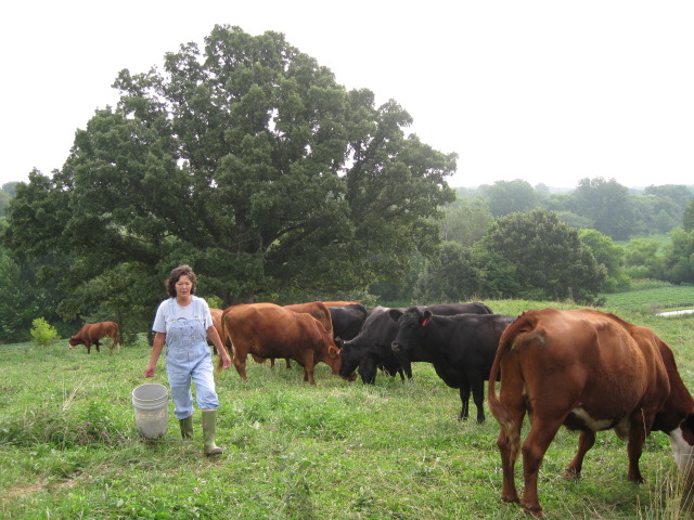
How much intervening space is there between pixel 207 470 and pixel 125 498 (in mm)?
1113

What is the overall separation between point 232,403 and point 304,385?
135 inches

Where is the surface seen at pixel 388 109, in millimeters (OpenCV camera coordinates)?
(1969, -7084, 24391)

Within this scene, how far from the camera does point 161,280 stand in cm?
2092

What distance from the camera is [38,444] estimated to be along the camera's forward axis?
17.9ft

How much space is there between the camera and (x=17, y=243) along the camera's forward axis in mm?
22203

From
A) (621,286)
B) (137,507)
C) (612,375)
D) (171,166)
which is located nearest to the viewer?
(137,507)

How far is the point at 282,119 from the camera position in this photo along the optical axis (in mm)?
21906

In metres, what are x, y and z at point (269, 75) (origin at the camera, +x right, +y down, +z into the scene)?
(-3.38, -8.05, 22.52)

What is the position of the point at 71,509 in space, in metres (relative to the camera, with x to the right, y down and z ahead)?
(-2.08, 1.89, 3.90)

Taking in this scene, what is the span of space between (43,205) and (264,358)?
15.2 m

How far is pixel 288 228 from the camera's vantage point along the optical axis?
23.5 m

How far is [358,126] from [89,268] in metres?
13.7

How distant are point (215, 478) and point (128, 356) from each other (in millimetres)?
15446

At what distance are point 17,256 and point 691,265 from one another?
270 ft

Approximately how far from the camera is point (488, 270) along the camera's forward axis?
5347 centimetres

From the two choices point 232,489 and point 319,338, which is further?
point 319,338

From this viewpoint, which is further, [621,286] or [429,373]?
[621,286]

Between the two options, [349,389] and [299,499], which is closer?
[299,499]

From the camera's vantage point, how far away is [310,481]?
4906 mm

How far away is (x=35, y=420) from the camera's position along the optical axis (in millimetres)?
5934

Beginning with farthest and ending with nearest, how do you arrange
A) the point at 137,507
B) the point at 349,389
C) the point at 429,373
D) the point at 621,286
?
the point at 621,286 → the point at 429,373 → the point at 349,389 → the point at 137,507

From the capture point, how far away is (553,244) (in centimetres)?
5175
